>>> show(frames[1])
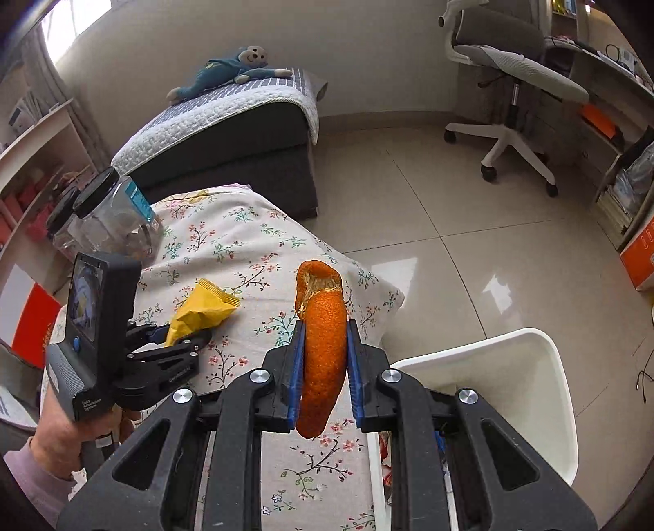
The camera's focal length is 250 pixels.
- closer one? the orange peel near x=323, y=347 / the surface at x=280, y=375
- The surface at x=280, y=375.
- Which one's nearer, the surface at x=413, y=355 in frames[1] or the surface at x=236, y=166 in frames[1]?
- The surface at x=413, y=355 in frames[1].
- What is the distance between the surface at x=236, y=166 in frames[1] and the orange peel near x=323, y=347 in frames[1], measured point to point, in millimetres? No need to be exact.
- 555 mm.
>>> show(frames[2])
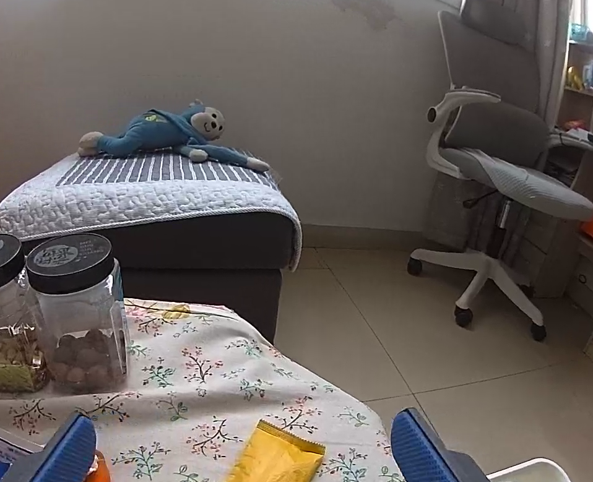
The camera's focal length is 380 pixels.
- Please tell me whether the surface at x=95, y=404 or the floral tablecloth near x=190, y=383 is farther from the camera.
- The floral tablecloth near x=190, y=383.
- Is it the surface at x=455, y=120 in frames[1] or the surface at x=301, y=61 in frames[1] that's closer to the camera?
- The surface at x=301, y=61 in frames[1].
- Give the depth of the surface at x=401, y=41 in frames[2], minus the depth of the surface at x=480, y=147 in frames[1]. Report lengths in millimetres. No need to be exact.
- 306 mm.
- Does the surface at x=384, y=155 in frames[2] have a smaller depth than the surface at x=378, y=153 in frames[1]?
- No.
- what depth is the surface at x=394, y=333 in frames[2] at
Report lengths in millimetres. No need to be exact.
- 1014 mm.
